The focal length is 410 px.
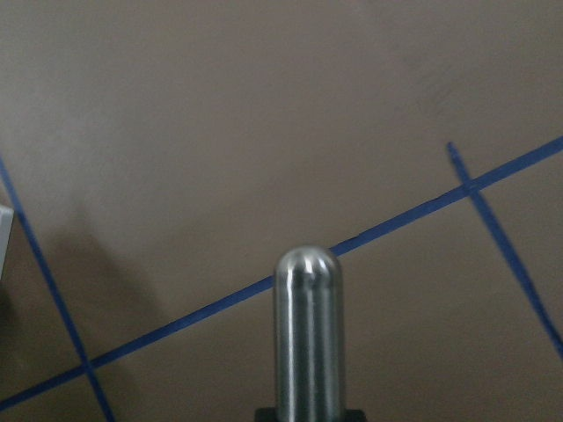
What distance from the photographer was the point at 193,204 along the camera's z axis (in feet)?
1.226

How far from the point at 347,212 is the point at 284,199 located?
0.179ft

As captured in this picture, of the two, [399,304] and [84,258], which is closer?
[399,304]

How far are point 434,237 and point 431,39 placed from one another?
0.155 metres

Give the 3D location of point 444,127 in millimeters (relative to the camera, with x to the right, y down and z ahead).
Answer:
(126, -66, 318)

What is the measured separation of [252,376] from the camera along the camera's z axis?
0.363 m

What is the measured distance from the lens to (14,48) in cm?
41.9

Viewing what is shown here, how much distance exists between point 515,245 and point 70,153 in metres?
0.406

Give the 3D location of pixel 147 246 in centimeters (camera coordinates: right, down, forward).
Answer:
(-12.7, 3.1, 38.7)

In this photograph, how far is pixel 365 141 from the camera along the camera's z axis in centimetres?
33.3

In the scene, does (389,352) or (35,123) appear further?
(35,123)

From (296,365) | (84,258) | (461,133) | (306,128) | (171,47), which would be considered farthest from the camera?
(84,258)

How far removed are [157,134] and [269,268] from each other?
163mm

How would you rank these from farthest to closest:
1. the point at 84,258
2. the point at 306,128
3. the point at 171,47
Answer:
the point at 84,258
the point at 171,47
the point at 306,128

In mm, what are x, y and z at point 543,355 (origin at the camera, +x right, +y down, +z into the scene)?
(195, 106, 304)

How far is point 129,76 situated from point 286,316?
1.110ft

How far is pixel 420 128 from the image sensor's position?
0.322 meters

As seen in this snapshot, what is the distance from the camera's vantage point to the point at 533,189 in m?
0.303

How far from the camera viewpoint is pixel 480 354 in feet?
1.034

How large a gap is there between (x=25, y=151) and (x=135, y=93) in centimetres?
14.0

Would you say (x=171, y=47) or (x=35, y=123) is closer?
(x=171, y=47)

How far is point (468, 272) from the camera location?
316mm

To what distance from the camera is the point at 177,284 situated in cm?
38.0
